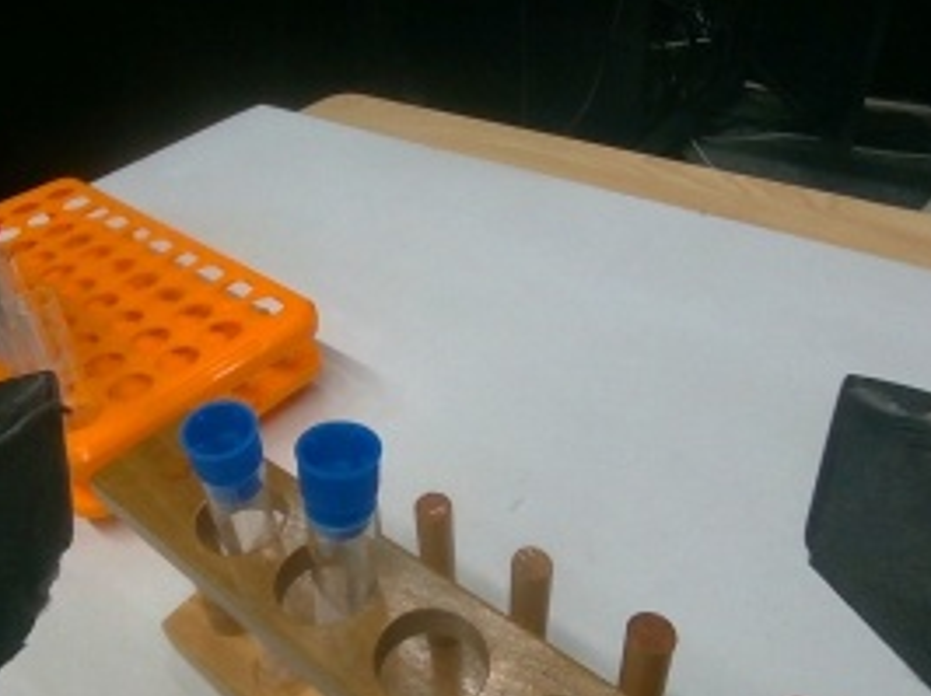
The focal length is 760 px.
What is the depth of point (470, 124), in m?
0.621
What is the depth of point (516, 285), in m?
0.401
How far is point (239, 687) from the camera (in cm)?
22.8
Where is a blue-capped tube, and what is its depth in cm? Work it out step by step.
Position in the image: (337, 449)
Opposite edges: (310, 523), (376, 516)
Size in the image = sqrt((376 - 310)^2 + (523 - 516)^2) = 66 px
True size: about 1.3 cm
Distance = focal length * true size / size in the image = 760 * 1.3 / 66 = 15.0 cm
